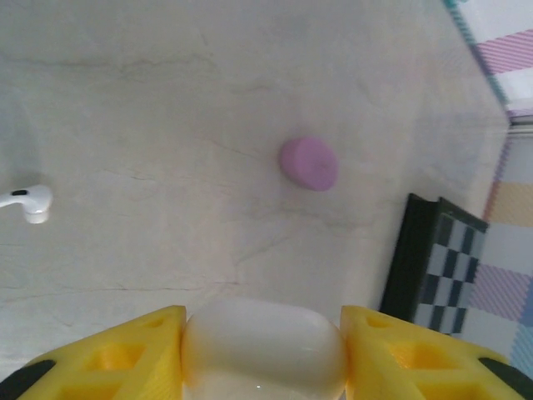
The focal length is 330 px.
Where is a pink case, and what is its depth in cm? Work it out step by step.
Position in the image: (307, 163)
Edge pixels: (308, 137), (308, 188)
Apparent size = 188 − 137 = 51 px
Real size ≈ 4.6 cm
Depth = focal length × real size / apparent size = 330 × 4.6 / 51 = 29.8 cm
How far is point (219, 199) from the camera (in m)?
0.271
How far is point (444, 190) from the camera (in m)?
0.500
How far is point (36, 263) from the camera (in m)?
0.201
